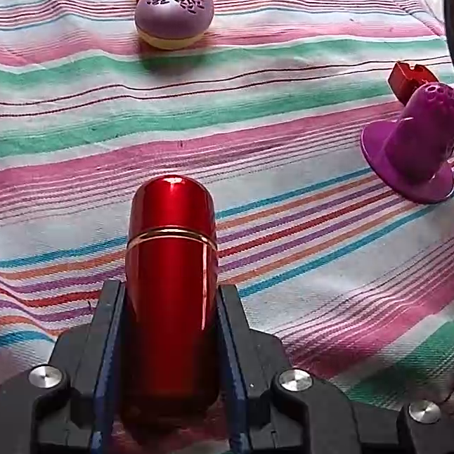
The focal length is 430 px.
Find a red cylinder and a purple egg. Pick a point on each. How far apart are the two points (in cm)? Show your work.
Red cylinder: pixel (171, 290), depth ~ 10.8 cm
Purple egg: pixel (174, 17), depth ~ 20.9 cm
Gap in the image plane ~ 11.2 cm
Depth gap = 20.9 - 10.8 = 10.1 cm
Straight-line distance = sqrt(gap in the image plane**2 + depth gap**2) = sqrt(11.2**2 + 10.1**2) = 15.1 cm
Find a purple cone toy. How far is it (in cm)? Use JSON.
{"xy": [417, 143], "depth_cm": 17.4}
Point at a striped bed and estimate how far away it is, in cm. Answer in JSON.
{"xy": [2, 86], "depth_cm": 18.5}
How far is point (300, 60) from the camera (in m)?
0.24
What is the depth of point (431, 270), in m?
0.15
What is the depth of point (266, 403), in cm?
7.3
